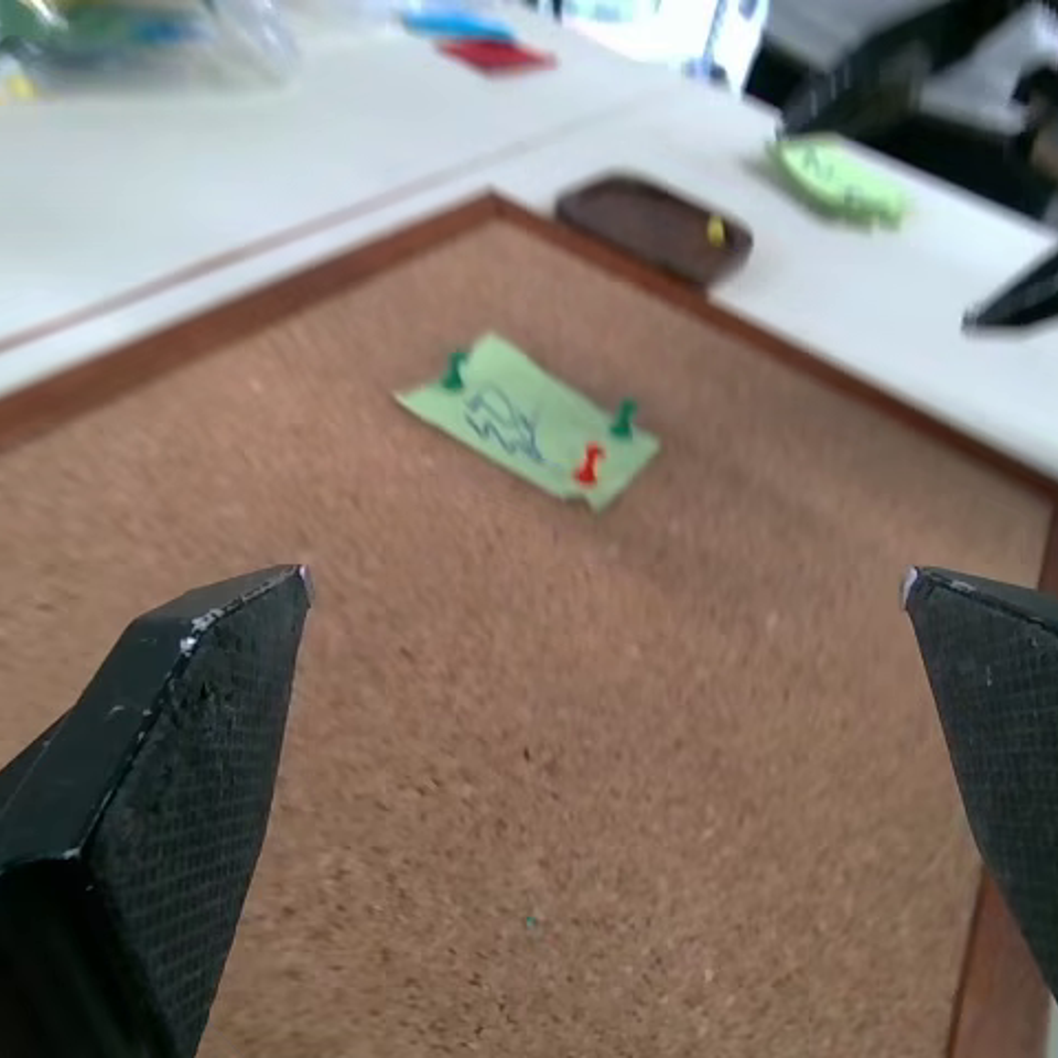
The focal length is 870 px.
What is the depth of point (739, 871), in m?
0.189
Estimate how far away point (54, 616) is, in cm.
19.3
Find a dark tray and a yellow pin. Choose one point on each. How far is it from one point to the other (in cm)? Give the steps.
Dark tray: pixel (624, 221), depth: about 43.1 cm
Yellow pin: pixel (713, 228), depth: about 44.7 cm
Offset in the image plane: about 4.8 cm
Depth offset = 44.7 - 43.1 = 1.6 cm
Straight-line distance = sqrt(offset in the image plane^2 + depth offset^2) = sqrt(4.8^2 + 1.6^2) = 5.1 cm
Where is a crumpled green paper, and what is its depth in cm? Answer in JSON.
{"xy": [840, 175], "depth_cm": 56.5}
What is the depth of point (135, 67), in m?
0.403
